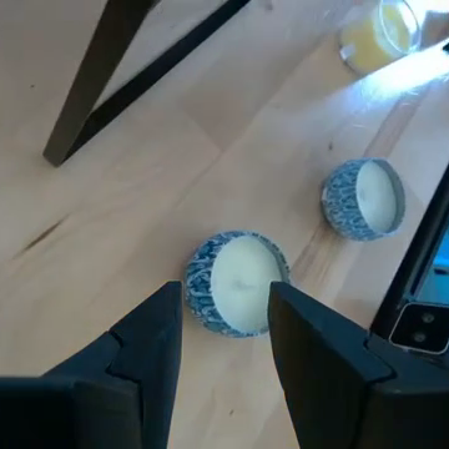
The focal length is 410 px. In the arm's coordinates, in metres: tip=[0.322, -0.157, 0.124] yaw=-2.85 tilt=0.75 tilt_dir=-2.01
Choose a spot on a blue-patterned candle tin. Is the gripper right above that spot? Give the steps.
Blue-patterned candle tin: at (236, 283)
Spot straight below the gripper: (80, 301)
Offset right in the picture ≈ 0.080 m
Offset up in the picture ≈ 0.010 m
Picture right, in the arm's axes = (cos(yaw), sin(yaw)) = (cos(-2.85), sin(-2.85)) = (-0.958, -0.287)
Picture up, in the arm's axes = (-sin(yaw), cos(yaw)) = (0.287, -0.958)
Move = offset right * picture right + offset up * picture up = 0.080 * (-0.958, -0.287) + 0.010 * (0.287, -0.958) = (-0.074, -0.033) m
Target = tip + move = (0.322, -0.157) + (-0.074, -0.033) = (0.248, -0.190) m
Distance to move = sqrt((-0.074)^2 + (-0.033)^2) = 0.081 m
Lined up (within 0.02 m)? 0.081 >= 0.02, so no
